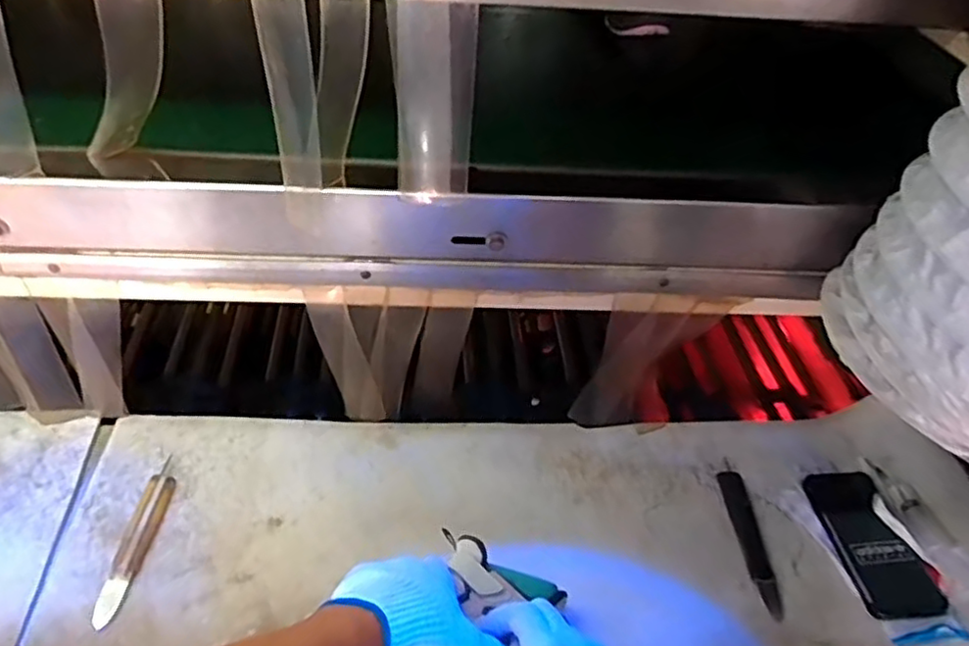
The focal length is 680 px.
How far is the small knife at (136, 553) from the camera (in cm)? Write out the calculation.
Opposite edges: (173, 458), (93, 626)
True size across the line of sight ≈ 19.5 cm
Size in pixels = sqrt((173 - 93)^2 + (626 - 458)^2) = 186 px
Depth = focal length * true size / size in pixels = 680 * 19.5 / 186 = 71.3 cm
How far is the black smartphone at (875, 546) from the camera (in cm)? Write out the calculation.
Opposite edges: (836, 473), (917, 618)
True size across the line of sight ≈ 18.0 cm
Size in pixels = sqrt((917 - 836)^2 + (618 - 473)^2) = 166 px
Depth = focal length * true size / size in pixels = 680 * 18.0 / 166 = 73.7 cm
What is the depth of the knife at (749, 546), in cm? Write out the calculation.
Opposite edges: (726, 470), (777, 621)
True size across the line of sight ≈ 17.5 cm
Size in pixels = sqrt((777 - 726)^2 + (621 - 470)^2) = 159 px
Depth = focal length * true size / size in pixels = 680 * 17.5 / 159 = 74.8 cm
